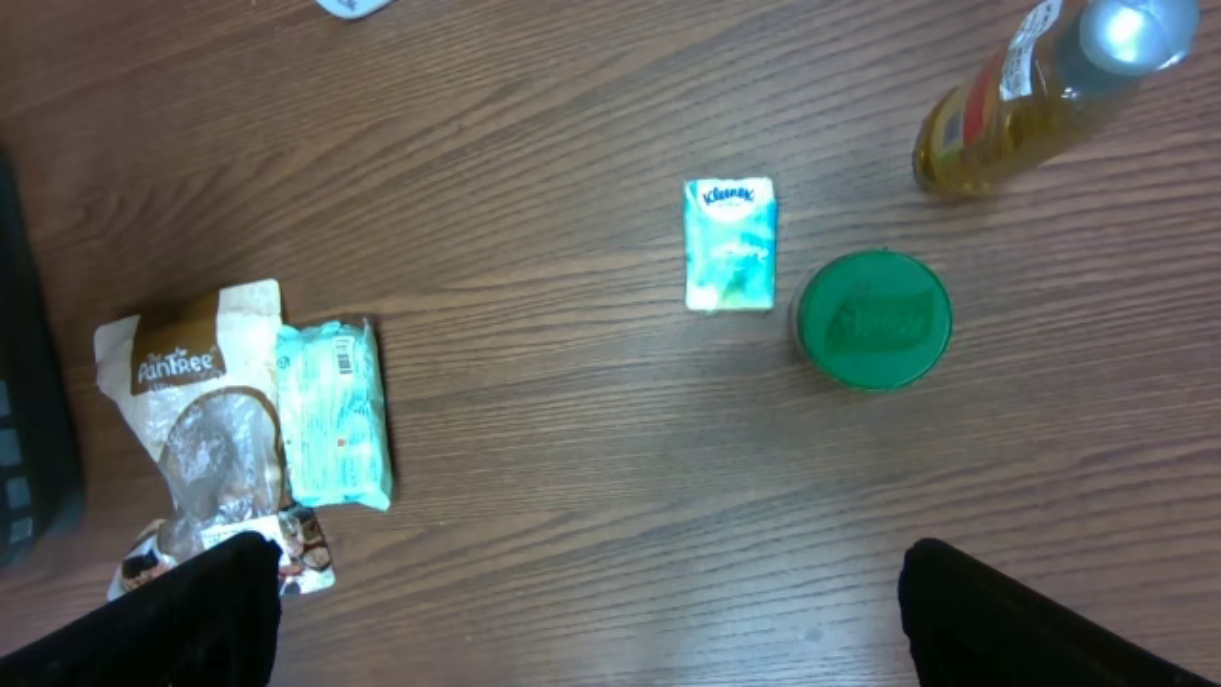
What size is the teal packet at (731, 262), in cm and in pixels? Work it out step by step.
Actual size ≈ 7.3 cm
Edge pixels: (731, 180), (731, 310)
Size in pixels = 310 − 180 = 130 px
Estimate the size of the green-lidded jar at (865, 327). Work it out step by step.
Actual size ≈ 6.4 cm
Edge pixels: (824, 369), (926, 266)
Size in pixels = √((926 − 824)² + (369 − 266)²) = 145 px
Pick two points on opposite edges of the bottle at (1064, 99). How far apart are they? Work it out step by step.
Actual size ≈ 4.6 cm
Edge pixels: (1013, 39), (1092, 132)
Size in pixels = √((1092 − 1013)² + (132 − 39)²) = 122 px
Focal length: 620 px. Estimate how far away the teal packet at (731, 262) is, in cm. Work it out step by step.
Depth = focal length × actual size / size in pixels = 620 × 7.3 / 130 = 34.8 cm
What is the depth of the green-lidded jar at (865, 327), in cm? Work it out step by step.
Depth = focal length × actual size / size in pixels = 620 × 6.4 / 145 = 27.4 cm
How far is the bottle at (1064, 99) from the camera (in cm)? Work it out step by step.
Depth = focal length × actual size / size in pixels = 620 × 4.6 / 122 = 23.4 cm
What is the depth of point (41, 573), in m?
0.52
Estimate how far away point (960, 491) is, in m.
0.36
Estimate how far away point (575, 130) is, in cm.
39.3
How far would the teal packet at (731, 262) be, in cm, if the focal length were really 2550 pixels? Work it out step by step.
Depth = focal length × actual size / size in pixels = 2550 × 7.3 / 130 = 143.2 cm
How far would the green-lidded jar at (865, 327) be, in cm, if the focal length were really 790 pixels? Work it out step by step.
Depth = focal length × actual size / size in pixels = 790 × 6.4 / 145 = 34.9 cm
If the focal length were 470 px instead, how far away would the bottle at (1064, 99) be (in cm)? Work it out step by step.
Depth = focal length × actual size / size in pixels = 470 × 4.6 / 122 = 17.7 cm
